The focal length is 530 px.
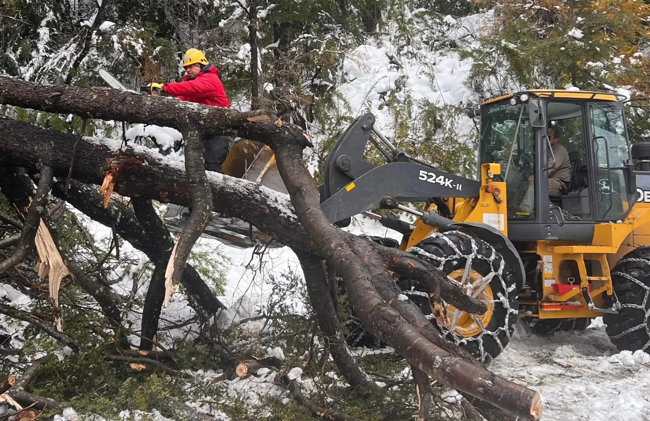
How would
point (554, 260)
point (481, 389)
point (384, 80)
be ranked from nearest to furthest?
1. point (481, 389)
2. point (554, 260)
3. point (384, 80)

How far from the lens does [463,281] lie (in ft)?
15.1

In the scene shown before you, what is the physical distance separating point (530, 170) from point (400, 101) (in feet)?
19.6

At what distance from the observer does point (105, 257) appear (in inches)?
177

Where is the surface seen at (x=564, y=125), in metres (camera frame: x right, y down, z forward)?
(2.66, -0.94, 5.93)

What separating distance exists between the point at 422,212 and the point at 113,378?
320 cm

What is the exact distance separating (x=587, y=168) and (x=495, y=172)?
118 cm

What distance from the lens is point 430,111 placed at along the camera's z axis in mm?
10977

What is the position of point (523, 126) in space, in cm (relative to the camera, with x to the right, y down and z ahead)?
(208, -89, 562)

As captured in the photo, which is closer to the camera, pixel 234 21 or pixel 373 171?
pixel 373 171

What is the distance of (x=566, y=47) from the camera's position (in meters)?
10.2

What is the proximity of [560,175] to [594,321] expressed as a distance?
8.56 ft

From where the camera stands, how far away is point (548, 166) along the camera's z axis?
557 centimetres

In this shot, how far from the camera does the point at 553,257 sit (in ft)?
18.5

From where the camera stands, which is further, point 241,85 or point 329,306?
point 241,85

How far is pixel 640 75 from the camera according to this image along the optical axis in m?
9.91

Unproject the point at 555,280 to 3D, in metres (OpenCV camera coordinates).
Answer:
(2.40, 0.73, 5.58)

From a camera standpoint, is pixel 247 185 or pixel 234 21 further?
pixel 234 21

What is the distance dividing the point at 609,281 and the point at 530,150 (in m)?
1.62

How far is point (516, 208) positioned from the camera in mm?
5652

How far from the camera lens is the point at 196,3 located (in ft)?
32.8

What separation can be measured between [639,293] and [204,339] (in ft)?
14.3

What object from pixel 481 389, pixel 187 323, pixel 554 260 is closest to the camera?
pixel 481 389
